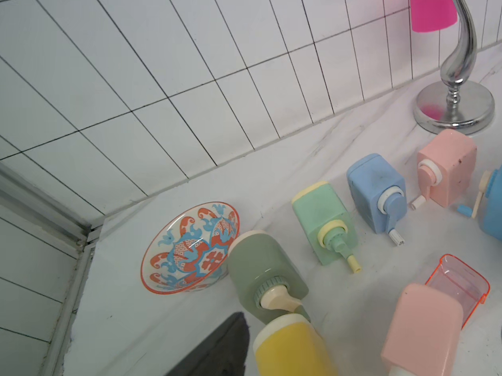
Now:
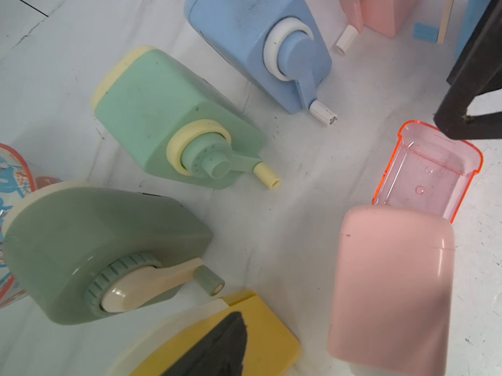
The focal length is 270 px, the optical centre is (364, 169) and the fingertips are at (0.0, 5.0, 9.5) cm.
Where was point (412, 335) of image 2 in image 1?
[434, 360]
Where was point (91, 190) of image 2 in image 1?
[272, 238]
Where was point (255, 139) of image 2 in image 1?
[353, 241]
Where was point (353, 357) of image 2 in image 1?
[398, 362]
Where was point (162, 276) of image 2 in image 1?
[287, 298]
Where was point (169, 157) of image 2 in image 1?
[319, 233]
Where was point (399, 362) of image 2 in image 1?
[425, 373]
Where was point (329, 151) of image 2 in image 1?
[393, 262]
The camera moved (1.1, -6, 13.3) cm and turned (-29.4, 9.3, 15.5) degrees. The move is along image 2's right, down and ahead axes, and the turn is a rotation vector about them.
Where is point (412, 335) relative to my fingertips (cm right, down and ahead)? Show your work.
Same point in image 1: (434, 360)
Lens distortion: small
Without the rotation = (434, 360) rotated by (29.4, -9.3, -15.5) degrees = (403, 181)
Shift in y = 181 − 335 = -154 px
Pixels from centre = 181 − 169 = 12 px
Depth = (focal length × move down − pixels from centre × move ahead) ÷ shift = (270 × (-6) − 12 × 13.3) ÷ (-154) = (-1620 − 159.6) ÷ (-154) = -1779.6 ÷ (-154) = 11.6 cm
Right of the camera ≈ 2.1 cm
Down from the camera ≈ 6.7 cm
Offset = (right, down, depth) − fingertips = (2.1, 6.7, 11.6) − (0.0, 5.0, 9.5) = (2.1, 1.7, 2.1) cm
Is that point where the fingertips would close? no
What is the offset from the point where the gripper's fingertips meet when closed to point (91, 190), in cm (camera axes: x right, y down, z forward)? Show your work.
Same point in image 1: (272, 238)
Lens distortion: small
Without the rotation = (272, 238) rotated by (29.4, -9.3, -15.5) degrees = (226, 128)
Shift in x = 226 − 91 = 135 px
Pixels from centre = 226 − 364 = -138 px
Depth = (focal length × move right − pixels from centre × move ahead) ÷ shift = (270 × 1.1 − (-138) × 13.3) ÷ 135 = (297 − (-1835.4)) ÷ 135 = 2132.4 ÷ 135 = 15.8 cm
Right of the camera = (x − centre x) × depth ÷ focal length = (91 − 364) × 15.8 ÷ 270 = -16.0 cm
Down from the camera = (y − centre y) × depth ÷ focal length = (190 − 169) × 15.8 ÷ 270 = 1.2 cm
Offset = (right, down, depth) − fingertips = (-16.0, 1.2, 15.8) − (0.0, 5.0, 9.5) = (-16.0, -3.8, 6.3) cm
Is that point where the fingertips would close? no
